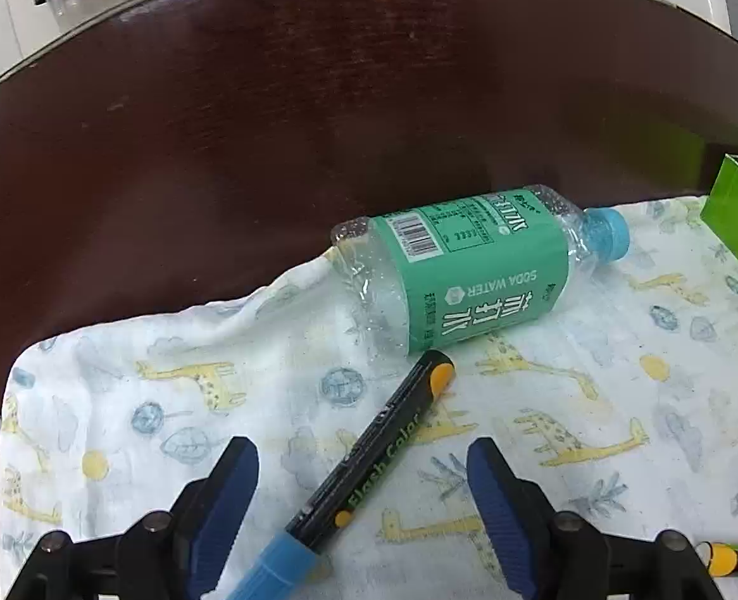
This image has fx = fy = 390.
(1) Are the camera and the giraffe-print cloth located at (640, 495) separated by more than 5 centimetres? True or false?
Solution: True.
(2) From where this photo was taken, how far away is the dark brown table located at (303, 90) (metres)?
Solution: Close to 0.130 metres.
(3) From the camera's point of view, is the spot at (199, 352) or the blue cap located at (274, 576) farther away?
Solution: The spot at (199, 352) is more distant.
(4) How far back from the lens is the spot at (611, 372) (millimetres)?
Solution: It's 156 millimetres away.
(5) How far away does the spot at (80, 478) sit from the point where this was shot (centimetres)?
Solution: 13.8 centimetres or so.
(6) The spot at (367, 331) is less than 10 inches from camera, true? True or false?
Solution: True.
